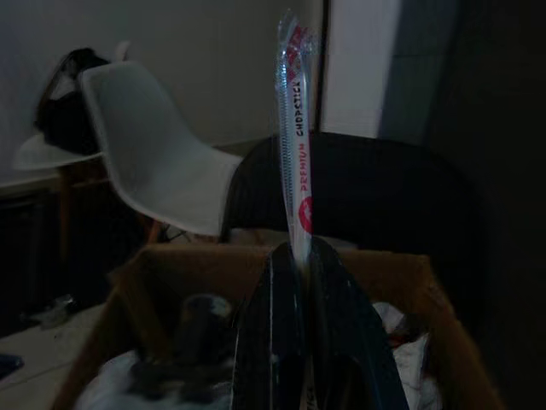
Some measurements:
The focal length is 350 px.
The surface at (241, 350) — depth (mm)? approximately 69 mm
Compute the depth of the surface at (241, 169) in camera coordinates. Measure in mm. approximately 614 mm
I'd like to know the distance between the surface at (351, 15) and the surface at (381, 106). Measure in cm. approximately 15.2 cm
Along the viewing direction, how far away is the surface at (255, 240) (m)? approximately 0.623 m
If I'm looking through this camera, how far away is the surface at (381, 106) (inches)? approximately 21.5 in
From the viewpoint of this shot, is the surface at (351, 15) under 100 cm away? yes
